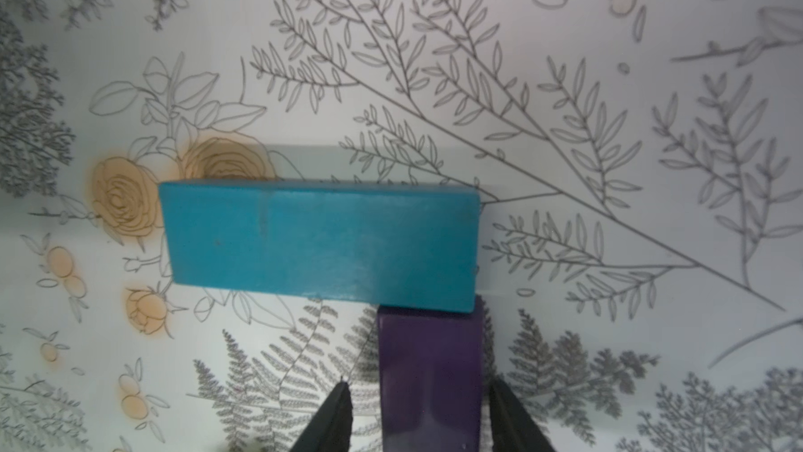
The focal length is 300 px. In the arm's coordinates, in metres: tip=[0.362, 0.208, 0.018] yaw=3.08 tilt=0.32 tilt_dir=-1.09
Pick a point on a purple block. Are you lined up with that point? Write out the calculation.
Purple block: at (430, 365)
Spot straight below the gripper: (418, 397)
Error right in the picture: about 0.005 m
Error up in the picture: about 0.018 m
Picture right, in the arm's axes = (cos(yaw), sin(yaw)) = (cos(3.08), sin(3.08)) = (-0.998, 0.062)
Picture up, in the arm's axes = (-sin(yaw), cos(yaw)) = (-0.062, -0.998)
Move = error right * picture right + error up * picture up = 0.005 * (-0.998, 0.062) + 0.018 * (-0.062, -0.998) = (-0.006, -0.018) m
Target = tip + move = (0.362, 0.208) + (-0.006, -0.018) = (0.356, 0.190) m
Distance to move = sqrt((-0.006)^2 + (-0.018)^2) = 0.019 m
Lined up (within 0.02 m)? 0.019 < 0.02, so yes
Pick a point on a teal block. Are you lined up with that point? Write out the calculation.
Teal block: at (317, 243)
Spot straight below the gripper: (418, 397)
Error right in the picture: about -0.026 m
Error up in the picture: about 0.048 m
Picture right, in the arm's axes = (cos(yaw), sin(yaw)) = (cos(3.08), sin(3.08)) = (-0.998, 0.062)
Picture up, in the arm's axes = (-sin(yaw), cos(yaw)) = (-0.062, -0.998)
Move = error right * picture right + error up * picture up = -0.026 * (-0.998, 0.062) + 0.048 * (-0.062, -0.998) = (0.023, -0.050) m
Target = tip + move = (0.362, 0.208) + (0.023, -0.050) = (0.385, 0.158) m
Distance to move = sqrt(0.023^2 + (-0.050)^2) = 0.055 m
Lined up (within 0.02 m)? 0.055 >= 0.02, so no
